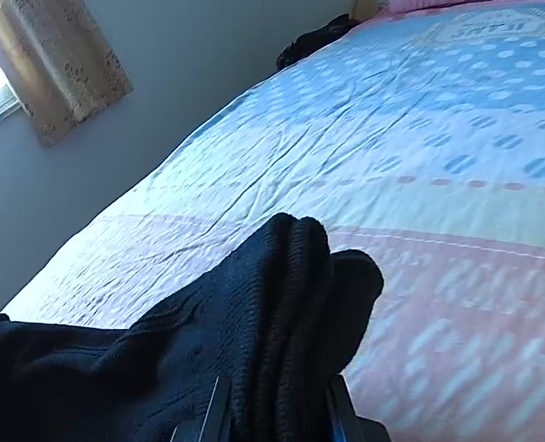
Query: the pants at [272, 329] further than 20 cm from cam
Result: no
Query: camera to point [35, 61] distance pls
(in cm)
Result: 103.7 cm
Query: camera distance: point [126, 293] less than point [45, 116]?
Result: yes
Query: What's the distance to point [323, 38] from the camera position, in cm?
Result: 148.0 cm
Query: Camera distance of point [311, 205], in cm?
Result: 36.3 cm
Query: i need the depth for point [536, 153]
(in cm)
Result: 29.0 cm
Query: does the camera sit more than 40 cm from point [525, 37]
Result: yes
